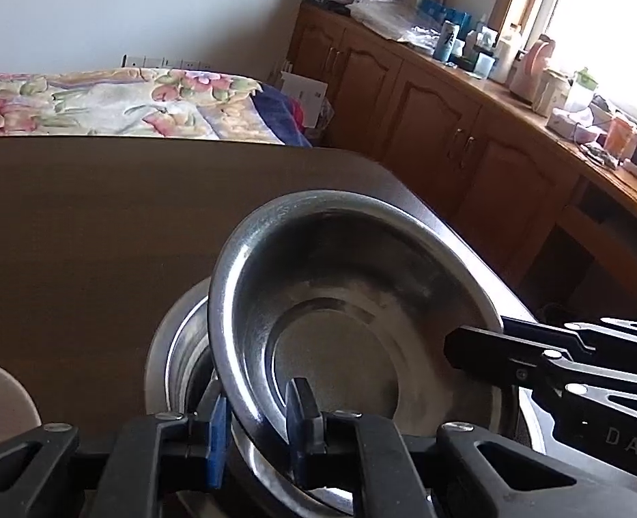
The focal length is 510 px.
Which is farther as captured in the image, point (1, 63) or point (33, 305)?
point (1, 63)

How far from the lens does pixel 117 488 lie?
69 mm

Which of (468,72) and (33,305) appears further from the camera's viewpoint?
(468,72)

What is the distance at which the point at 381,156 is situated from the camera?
1811 millimetres

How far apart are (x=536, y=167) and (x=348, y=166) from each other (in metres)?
0.95

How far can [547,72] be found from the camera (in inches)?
55.31

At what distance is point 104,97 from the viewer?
45.13 inches

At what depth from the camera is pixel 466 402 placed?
20.5cm

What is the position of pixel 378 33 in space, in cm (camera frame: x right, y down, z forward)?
(23.8, -84.1, 176.9)

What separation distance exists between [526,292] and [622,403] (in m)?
1.35

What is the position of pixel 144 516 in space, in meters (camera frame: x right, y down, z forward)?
(-0.024, 0.036, 0.062)

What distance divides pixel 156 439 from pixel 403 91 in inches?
68.65

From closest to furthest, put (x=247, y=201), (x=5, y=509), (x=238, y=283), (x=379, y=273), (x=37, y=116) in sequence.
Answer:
(x=5, y=509)
(x=238, y=283)
(x=379, y=273)
(x=247, y=201)
(x=37, y=116)

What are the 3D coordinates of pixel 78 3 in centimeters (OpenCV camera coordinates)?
(-92.2, -102.8, 167.1)

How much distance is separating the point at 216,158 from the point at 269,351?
0.30 metres

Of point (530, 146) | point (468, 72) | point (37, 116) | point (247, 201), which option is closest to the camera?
point (247, 201)

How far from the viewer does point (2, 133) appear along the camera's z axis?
0.88 meters

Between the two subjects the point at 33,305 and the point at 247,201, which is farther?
the point at 247,201

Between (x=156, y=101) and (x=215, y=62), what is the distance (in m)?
1.04

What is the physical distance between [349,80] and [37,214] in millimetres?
1775

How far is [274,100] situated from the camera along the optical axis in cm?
140.5

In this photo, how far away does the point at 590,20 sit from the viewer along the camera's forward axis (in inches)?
61.13

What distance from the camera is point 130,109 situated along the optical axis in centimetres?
112.9
